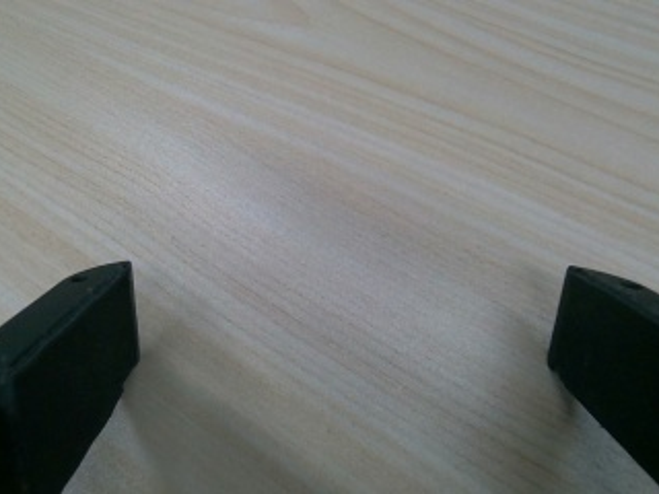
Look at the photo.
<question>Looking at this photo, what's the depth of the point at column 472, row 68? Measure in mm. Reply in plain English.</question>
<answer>It's about 145 millimeters away.</answer>
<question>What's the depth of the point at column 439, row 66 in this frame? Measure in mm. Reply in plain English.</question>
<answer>Roughly 145 millimeters.</answer>
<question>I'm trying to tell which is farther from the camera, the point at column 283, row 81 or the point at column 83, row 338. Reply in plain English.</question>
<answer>The point at column 283, row 81 is further.</answer>
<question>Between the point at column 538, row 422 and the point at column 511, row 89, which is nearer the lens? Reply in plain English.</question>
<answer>That's the point at column 538, row 422.</answer>
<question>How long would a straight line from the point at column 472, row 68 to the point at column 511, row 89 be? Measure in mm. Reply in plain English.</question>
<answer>Just about 14 millimeters.</answer>
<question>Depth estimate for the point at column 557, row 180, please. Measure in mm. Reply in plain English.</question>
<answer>Maybe 127 millimeters.</answer>
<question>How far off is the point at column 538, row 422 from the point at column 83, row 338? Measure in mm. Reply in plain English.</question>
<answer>Looks like 91 millimeters.</answer>
